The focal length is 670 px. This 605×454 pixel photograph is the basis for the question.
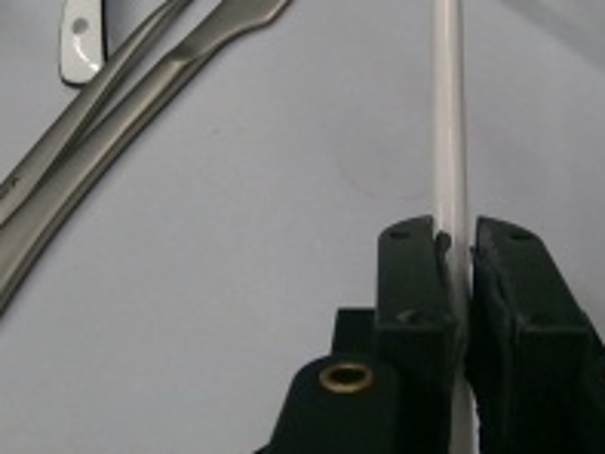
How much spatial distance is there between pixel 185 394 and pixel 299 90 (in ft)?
0.329

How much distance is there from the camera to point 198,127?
0.219m

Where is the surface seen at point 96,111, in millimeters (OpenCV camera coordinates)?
(-67, -38, 230)

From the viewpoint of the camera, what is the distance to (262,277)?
18.7cm

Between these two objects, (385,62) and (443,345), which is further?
(385,62)

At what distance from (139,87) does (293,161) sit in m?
0.060

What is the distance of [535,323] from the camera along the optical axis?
0.072m

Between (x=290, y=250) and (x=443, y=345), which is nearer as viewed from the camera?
(x=443, y=345)

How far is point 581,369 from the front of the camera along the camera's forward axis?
0.225 ft

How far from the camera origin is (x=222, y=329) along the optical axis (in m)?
0.183

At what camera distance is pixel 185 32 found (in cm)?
24.2

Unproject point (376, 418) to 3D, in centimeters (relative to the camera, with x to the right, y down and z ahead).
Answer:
(0.7, 1.8, 6.3)

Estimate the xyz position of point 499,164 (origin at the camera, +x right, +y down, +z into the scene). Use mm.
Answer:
(57, -18, 186)

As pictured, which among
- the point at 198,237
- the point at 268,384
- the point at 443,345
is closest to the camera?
the point at 443,345

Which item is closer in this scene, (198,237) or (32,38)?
(198,237)

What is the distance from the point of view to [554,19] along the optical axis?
0.205 meters

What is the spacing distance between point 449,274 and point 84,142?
16.2 centimetres

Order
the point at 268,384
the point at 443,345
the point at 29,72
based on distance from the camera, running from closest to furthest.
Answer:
the point at 443,345 < the point at 268,384 < the point at 29,72

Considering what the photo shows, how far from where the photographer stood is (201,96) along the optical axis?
226mm

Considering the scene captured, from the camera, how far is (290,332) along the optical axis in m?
0.178

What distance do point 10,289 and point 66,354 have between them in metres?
0.028

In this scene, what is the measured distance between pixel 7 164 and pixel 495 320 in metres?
0.196

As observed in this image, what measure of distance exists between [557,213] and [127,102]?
5.47 inches
